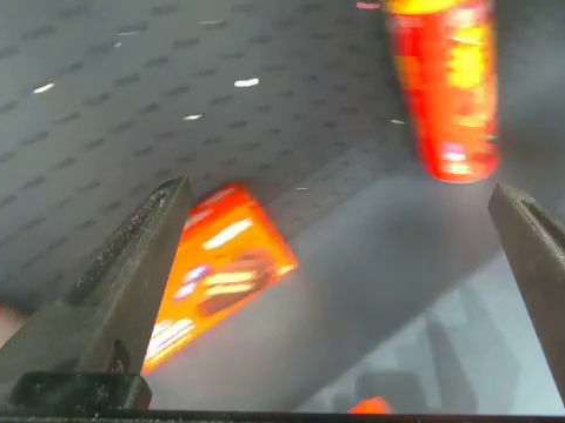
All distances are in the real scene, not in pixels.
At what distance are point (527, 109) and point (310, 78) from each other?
26.0 centimetres

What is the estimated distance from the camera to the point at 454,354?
0.870 feet

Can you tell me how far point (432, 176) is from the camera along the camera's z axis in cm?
38.7

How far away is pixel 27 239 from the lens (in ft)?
0.994

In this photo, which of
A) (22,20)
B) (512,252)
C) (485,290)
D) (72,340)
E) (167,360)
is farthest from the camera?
(167,360)

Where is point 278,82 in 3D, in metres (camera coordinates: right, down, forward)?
(-0.003, -0.107, 0.320)

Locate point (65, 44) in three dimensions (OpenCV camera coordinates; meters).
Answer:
(-0.135, -0.105, 0.249)

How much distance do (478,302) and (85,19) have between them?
33.3 centimetres

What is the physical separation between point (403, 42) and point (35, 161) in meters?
0.281

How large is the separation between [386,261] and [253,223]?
4.90 inches

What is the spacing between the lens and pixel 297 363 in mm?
314

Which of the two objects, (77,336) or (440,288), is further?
(440,288)

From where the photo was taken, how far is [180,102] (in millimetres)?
298

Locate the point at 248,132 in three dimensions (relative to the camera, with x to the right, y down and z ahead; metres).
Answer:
(-0.028, -0.068, 0.333)

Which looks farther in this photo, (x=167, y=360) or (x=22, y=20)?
(x=167, y=360)

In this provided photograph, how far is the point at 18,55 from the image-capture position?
0.243 metres

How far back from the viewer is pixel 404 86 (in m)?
0.375

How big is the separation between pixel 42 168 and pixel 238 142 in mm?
144

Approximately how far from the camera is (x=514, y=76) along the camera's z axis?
1.433 feet

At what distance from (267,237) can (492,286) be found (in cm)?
18.8

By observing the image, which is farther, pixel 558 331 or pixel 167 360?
pixel 167 360

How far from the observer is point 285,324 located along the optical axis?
34.2 cm

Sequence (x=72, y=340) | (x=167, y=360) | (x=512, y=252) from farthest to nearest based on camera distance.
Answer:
(x=167, y=360)
(x=512, y=252)
(x=72, y=340)
